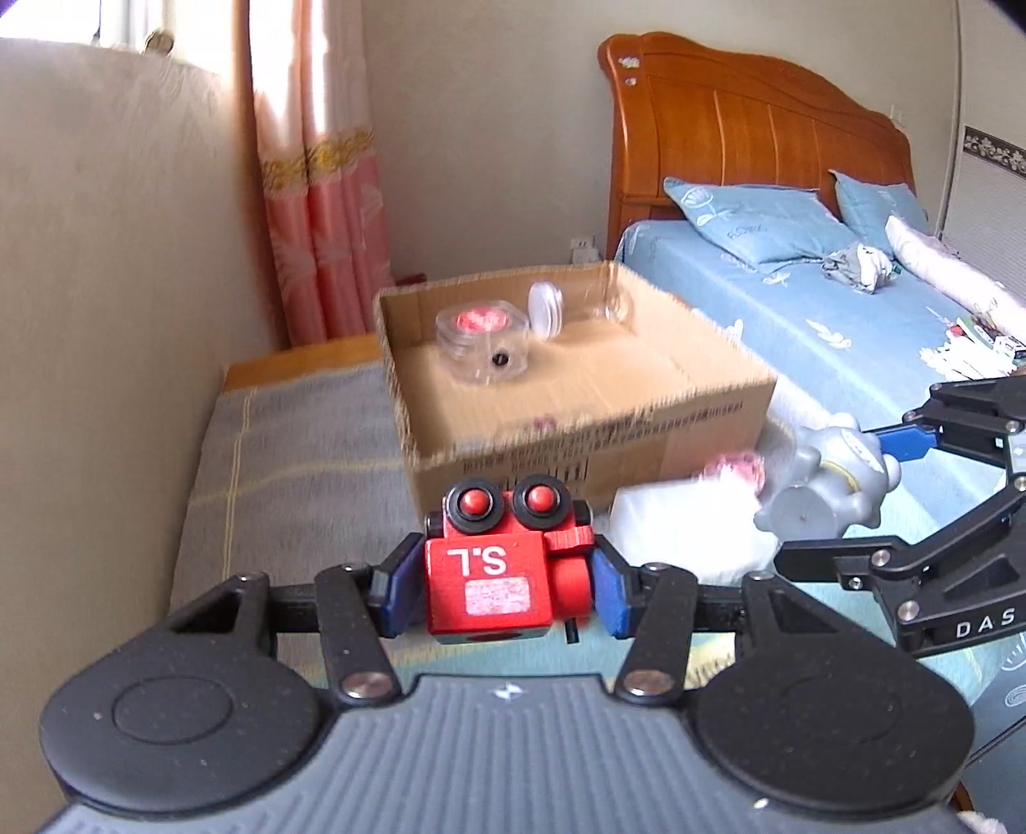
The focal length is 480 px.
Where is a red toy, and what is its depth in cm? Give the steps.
Pixel: (504, 557)
Endpoints: (425, 561), (586, 555)
Size in pixels = sqrt((586 - 425)**2 + (561 - 555)**2) = 161 px
Physical size ~ 4.6 cm
Depth = focal length * physical size / size in pixels = 480 * 4.6 / 161 = 13.7 cm
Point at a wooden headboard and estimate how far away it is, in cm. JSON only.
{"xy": [696, 114], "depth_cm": 116.2}
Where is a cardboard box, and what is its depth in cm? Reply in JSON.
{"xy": [610, 374], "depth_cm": 41.0}
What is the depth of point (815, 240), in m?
1.138
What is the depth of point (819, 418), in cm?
38.3
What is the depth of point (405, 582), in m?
0.114
